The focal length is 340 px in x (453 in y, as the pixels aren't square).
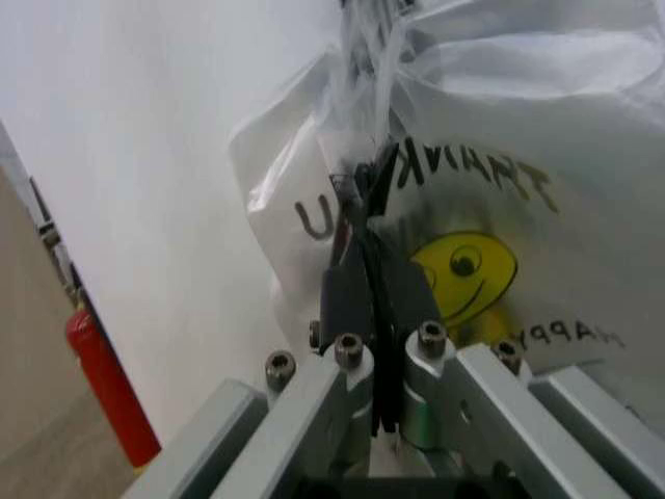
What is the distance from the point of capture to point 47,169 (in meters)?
0.65

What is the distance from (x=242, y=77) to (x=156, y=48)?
13.5 cm

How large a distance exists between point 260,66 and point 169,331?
1.404 feet

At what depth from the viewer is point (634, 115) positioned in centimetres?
18.2

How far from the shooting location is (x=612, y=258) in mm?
212

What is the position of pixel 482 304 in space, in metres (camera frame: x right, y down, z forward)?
(0.120, 0.030, 0.260)

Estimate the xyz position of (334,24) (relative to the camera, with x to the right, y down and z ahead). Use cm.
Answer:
(0.5, -14.8, 29.1)

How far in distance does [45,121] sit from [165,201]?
30.5 cm

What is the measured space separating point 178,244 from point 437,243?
401 mm

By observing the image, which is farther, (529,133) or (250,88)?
(250,88)

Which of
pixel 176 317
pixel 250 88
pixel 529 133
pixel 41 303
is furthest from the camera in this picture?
pixel 41 303

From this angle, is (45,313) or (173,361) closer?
(173,361)

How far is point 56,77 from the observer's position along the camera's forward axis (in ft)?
1.74

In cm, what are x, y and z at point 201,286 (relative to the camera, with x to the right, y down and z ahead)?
(-19.5, 3.9, 51.6)

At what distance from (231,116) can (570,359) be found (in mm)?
365

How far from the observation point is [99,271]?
67.9 cm

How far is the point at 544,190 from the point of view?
0.701 ft

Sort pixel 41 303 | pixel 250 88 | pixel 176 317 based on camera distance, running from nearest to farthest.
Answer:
pixel 250 88, pixel 176 317, pixel 41 303

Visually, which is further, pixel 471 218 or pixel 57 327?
pixel 57 327

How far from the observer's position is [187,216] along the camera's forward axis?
0.48m

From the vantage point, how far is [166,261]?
1.775 ft

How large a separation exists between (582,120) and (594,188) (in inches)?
1.33

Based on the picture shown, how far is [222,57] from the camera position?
0.36 meters
